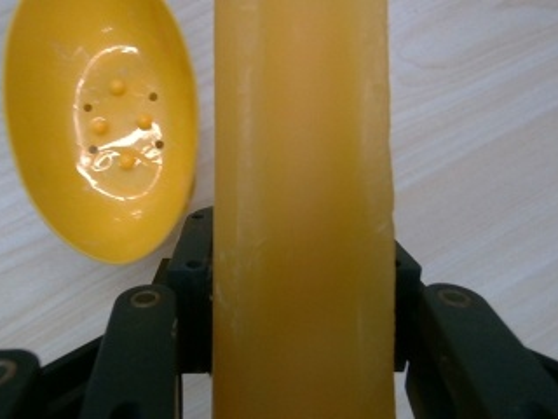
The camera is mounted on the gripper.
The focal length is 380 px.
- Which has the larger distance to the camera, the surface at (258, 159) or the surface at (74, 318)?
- the surface at (74, 318)
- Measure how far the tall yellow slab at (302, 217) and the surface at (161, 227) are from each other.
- 9.3 cm
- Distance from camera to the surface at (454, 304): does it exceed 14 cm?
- no
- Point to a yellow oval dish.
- (102, 123)
